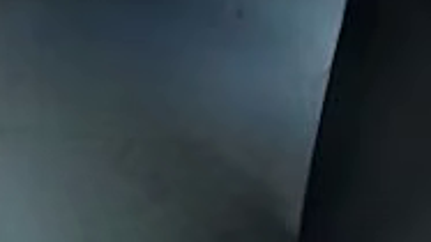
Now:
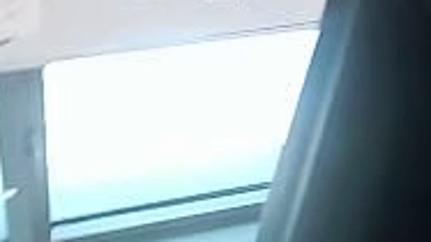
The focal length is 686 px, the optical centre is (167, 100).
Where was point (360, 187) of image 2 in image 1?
moved
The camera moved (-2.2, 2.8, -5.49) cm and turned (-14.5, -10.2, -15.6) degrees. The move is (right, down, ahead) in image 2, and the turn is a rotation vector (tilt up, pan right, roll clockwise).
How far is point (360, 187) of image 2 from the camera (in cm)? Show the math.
Match in image 1: it moved, so can't triangulate
Depth ≈ 5.6 cm
